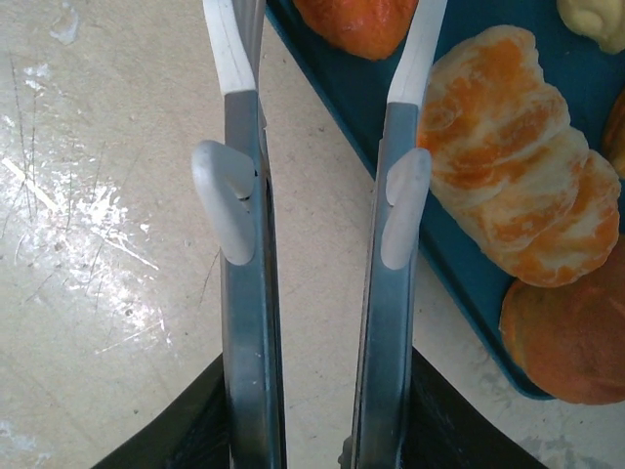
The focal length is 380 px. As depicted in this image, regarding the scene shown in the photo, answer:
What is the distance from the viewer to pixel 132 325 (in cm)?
18.0

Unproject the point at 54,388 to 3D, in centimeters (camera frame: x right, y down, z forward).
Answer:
(-12.3, 7.4, 18.1)

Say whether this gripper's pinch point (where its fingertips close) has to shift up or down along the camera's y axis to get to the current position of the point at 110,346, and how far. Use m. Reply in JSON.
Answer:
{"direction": "down", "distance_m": 0.022}

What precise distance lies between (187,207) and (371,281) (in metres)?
0.120

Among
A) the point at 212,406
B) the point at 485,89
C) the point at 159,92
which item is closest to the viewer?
the point at 212,406

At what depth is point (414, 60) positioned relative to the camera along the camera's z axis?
0.083 metres

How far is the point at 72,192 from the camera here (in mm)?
160

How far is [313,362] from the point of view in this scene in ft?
0.672

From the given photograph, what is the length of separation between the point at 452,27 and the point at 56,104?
169mm

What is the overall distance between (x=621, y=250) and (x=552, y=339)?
52 mm

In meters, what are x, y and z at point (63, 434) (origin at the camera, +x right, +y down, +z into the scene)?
(-0.123, 0.100, 0.188)

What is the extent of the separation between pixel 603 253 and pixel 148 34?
0.679 ft

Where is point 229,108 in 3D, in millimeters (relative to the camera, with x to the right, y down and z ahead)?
(-18, -27, 82)

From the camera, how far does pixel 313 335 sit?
0.657 ft

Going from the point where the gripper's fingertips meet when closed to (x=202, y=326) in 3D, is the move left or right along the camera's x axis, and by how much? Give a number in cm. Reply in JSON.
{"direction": "left", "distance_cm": 5.5}

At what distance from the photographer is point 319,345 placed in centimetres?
20.3

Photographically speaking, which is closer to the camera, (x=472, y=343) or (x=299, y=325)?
(x=299, y=325)

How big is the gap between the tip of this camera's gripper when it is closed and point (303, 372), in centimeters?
11.8

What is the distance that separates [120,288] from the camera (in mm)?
174

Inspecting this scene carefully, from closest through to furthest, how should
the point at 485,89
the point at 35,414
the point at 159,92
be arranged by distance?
the point at 485,89 < the point at 159,92 < the point at 35,414

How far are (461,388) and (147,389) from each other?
0.583 feet

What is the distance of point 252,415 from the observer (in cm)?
7.1

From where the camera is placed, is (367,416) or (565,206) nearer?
(367,416)

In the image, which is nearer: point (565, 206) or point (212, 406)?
point (212, 406)

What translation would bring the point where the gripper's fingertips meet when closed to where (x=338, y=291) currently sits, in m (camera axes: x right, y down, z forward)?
(0.012, -0.002, 0.101)

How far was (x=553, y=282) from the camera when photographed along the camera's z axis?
0.534ft

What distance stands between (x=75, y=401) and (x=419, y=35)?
0.698 feet
